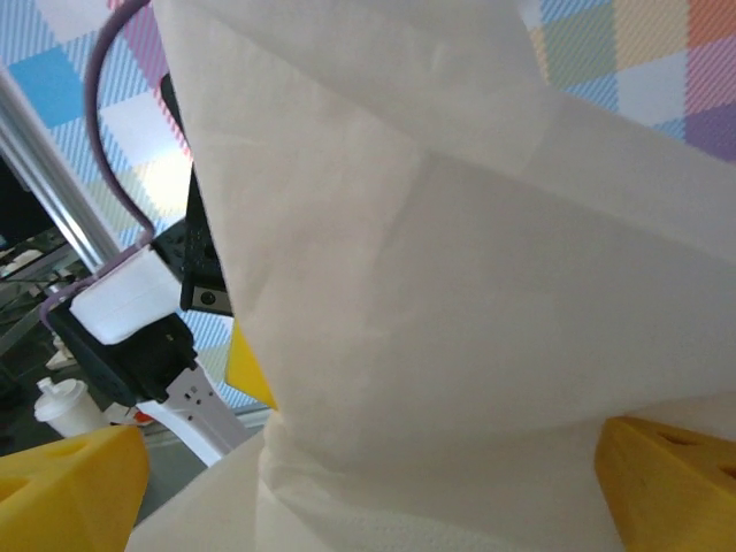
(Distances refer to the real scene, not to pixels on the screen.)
The distance of the point at [403, 365] from the point at [388, 408] is about 0.01 metres.
The point at [388, 408] has a depth from the camera of 0.10 metres.
Compared with the point at [611, 434], the point at [156, 327] is farther from the lens by 0.38 metres.
The point at [660, 18] and the point at [403, 365] differ in depth, and the closer of them is the point at [403, 365].
The distance from the camera to the point at [94, 369] comes out to 0.44 metres.
The camera is separated from the point at [535, 458] by 0.10 metres.
The 3D distance between the point at [156, 327] and the point at [94, 369] comes to 0.07 metres.
Measured in 3D, the distance from the point at [611, 434] to the point at [660, 18] is 0.67 metres.
